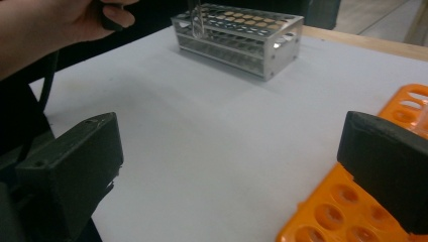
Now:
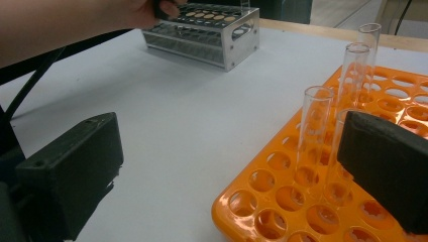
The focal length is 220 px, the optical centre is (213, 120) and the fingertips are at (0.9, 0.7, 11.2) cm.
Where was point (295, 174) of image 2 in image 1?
[365, 214]
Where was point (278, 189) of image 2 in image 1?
[348, 228]
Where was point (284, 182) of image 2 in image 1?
[353, 221]
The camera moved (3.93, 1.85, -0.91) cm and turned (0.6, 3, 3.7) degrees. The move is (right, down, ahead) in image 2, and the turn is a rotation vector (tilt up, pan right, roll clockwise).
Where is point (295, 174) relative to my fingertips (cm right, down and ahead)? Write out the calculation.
Match in image 1: (365, 214)
Lens distortion: small
Without the rotation = (365, 214) rotated by (-0.6, -3, -3.7) degrees = (355, 204)
Parallax in x = 355 - 295 = 60 px
Pixels from centre = 355 - 213 = 142 px
Depth = (focal length × move right - pixels from centre × move ahead) / parallax = (220 × 3.93 - 142 × (-0.91)) / 60 = (864.6 - (-129.22)) / 60 = 993.82 / 60 = 16.6 cm
Right of the camera = (x - centre x) × depth / focal length = (295 - 213) × 16.6 / 220 = 6.2 cm
Down from the camera = (y - centre y) × depth / focal length = (174 - 120) × 16.6 / 220 = 4.1 cm
Offset = (right, down, depth) - fingertips = (6.2, 4.1, 16.6) - (0.9, 0.7, 11.2) = (5.3, 3.4, 5.4) cm
Between the fingers? no
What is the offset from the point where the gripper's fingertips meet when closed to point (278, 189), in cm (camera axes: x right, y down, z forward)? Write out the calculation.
Match in image 1: (348, 228)
Lens distortion: small
Without the rotation = (348, 228) rotated by (-0.6, -3, -3.7) degrees = (340, 219)
Parallax in x = 340 - 278 = 62 px
Pixels from centre = 340 - 213 = 127 px
Depth = (focal length × move right - pixels from centre × move ahead) / parallax = (220 × 3.93 - 127 × (-0.91)) / 62 = (864.6 - (-115.57)) / 62 = 980.17 / 62 = 15.8 cm
Right of the camera = (x - centre x) × depth / focal length = (278 - 213) × 15.8 / 220 = 4.7 cm
Down from the camera = (y - centre y) × depth / focal length = (189 - 120) × 15.8 / 220 = 5.0 cm
Offset = (right, down, depth) - fingertips = (4.7, 5.0, 15.8) - (0.9, 0.7, 11.2) = (3.8, 4.3, 4.6) cm
Between the fingers? no
